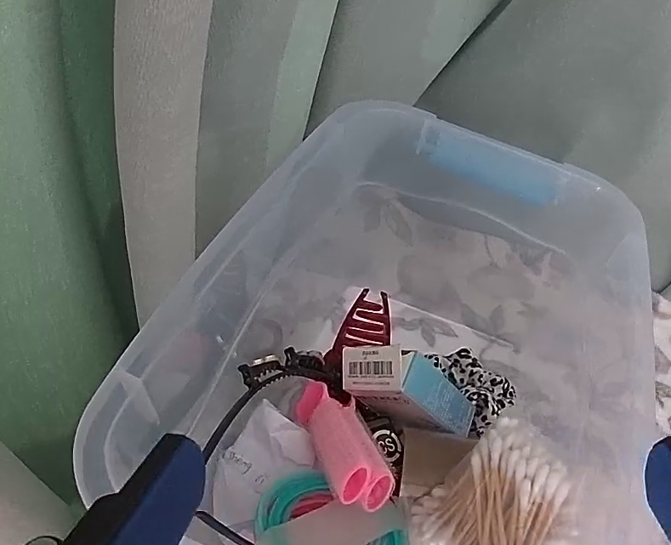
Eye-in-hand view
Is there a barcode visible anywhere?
Yes, there is.

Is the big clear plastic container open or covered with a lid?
It's open, with no lid on it.

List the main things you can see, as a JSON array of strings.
["clear plastic bin", "cotton swabs", "dark red claw clip", "small carton with barcode", "pink double-tube item", "black-and-white spotted fabric", "teal loops", "black headband-like band", "white paper with handwriting", "green and grey curtains", "blue and black gripper fingers"]

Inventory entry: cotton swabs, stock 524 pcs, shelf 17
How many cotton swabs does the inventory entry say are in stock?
524 pcs

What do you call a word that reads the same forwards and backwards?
A palindrome

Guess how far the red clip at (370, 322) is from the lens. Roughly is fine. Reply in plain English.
About 30 centimetres.

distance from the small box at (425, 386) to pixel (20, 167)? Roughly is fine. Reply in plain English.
Looks like 25 centimetres.

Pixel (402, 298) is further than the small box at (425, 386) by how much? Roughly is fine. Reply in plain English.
Pixel (402, 298) sits 15 centimetres further back.

